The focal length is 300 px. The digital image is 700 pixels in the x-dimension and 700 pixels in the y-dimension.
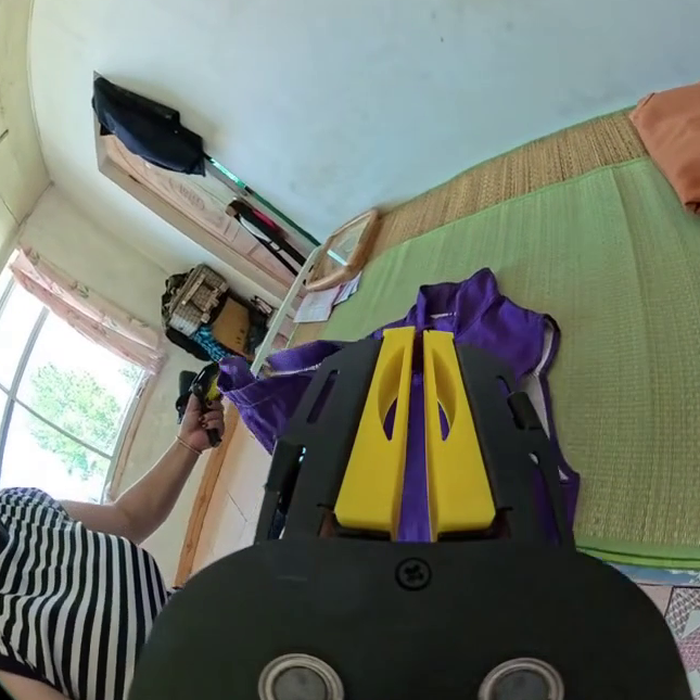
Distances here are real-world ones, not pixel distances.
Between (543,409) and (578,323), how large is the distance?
0.605 ft

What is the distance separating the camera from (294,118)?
3.696ft

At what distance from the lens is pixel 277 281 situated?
9.765 feet

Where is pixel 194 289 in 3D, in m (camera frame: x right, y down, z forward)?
(-1.549, -0.574, 2.838)

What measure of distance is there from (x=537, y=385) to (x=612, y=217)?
1.427 ft

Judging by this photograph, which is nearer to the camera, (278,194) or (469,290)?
(469,290)

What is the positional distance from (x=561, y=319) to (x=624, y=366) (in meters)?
0.165

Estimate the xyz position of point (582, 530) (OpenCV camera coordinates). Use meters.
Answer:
(0.314, 0.265, 0.303)

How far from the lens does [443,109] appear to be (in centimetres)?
85.1

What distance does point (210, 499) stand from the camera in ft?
12.065

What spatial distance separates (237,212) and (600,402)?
199.9 cm

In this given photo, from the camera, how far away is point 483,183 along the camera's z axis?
0.916 meters

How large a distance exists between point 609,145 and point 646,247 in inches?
17.41

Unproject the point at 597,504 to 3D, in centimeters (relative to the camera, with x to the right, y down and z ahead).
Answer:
(33.8, 22.8, 30.4)

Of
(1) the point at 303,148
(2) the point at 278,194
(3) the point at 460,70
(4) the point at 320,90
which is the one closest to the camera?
(3) the point at 460,70

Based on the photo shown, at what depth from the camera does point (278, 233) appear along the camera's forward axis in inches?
73.44

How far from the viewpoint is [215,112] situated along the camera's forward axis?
1198 millimetres

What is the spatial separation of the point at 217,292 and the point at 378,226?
7.005 ft

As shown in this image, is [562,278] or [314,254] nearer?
[562,278]

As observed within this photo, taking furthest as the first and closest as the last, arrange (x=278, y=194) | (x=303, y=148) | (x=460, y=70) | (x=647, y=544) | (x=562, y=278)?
(x=278, y=194) > (x=303, y=148) > (x=460, y=70) > (x=562, y=278) > (x=647, y=544)

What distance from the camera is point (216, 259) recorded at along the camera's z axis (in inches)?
108.82

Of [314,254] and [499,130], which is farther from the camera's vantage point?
[314,254]

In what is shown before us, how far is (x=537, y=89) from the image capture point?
2.054ft
